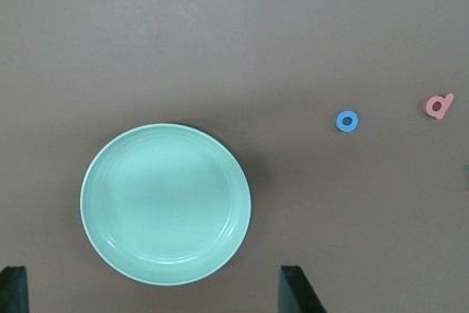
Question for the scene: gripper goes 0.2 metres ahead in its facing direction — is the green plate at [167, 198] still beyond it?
yes
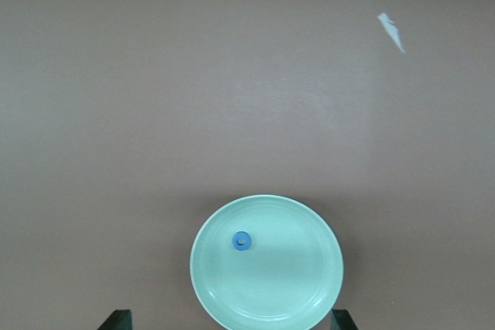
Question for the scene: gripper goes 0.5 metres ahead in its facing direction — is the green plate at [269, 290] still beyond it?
no
